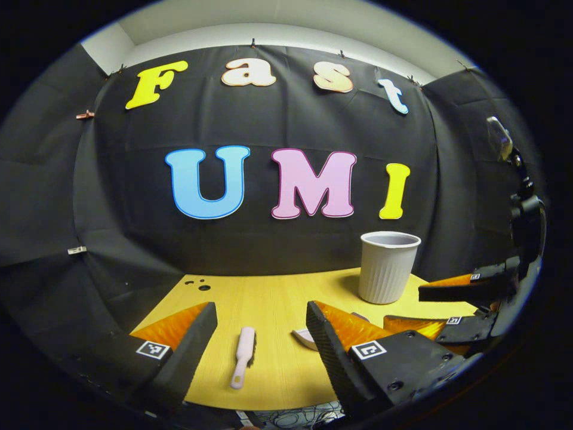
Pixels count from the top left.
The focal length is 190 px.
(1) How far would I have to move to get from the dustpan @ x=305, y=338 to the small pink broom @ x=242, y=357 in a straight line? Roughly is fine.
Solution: Looks like 184 mm.
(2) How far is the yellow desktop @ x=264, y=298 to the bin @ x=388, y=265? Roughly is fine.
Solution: Around 479 mm.
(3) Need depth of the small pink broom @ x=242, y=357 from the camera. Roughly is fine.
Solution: It's about 302 mm away.
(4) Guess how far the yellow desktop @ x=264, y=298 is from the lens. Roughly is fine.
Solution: I'd estimate 675 mm.
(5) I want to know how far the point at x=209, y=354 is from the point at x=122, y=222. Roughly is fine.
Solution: Around 783 mm, point to point.
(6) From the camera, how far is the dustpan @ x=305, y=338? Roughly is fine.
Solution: Roughly 411 mm.
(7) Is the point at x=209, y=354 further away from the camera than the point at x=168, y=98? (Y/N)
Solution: N
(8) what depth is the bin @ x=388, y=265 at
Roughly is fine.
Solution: That's 557 mm.
